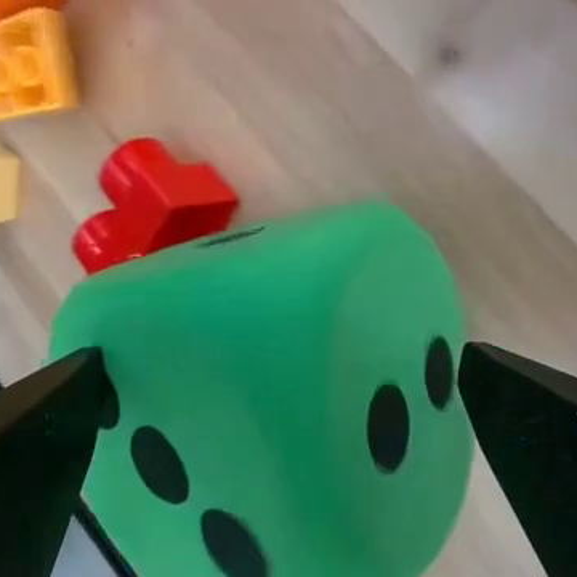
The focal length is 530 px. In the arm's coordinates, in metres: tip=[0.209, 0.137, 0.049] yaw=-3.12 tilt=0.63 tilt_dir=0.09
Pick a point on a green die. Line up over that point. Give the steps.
Green die: pixel (273, 377)
Where the gripper would land: (295, 374)
Error right in the image: about 0.006 m (measured parallel to the ground, though from here the point appears left of the landing spot)
Error up in the image: about 0.012 m
Image right, in the arm's axes = (cos(yaw), sin(yaw)) = (cos(-3.12), sin(-3.12)) = (-1.000, -0.022)
Image up, in the arm's axes = (-sin(yaw), cos(yaw)) = (0.022, -1.000)
Move = error right * image right + error up * image up = 0.006 * (-1.000, -0.022) + 0.012 * (0.022, -1.000) = (-0.006, -0.012) m
Goal = tip + move = (0.209, 0.137) + (-0.006, -0.012) = (0.203, 0.125) m
Distance to move = sqrt((-0.006)^2 + (-0.012)^2) = 0.013 m
Lined up before moving (within 0.02 m)? 0.013 < 0.02, so yes
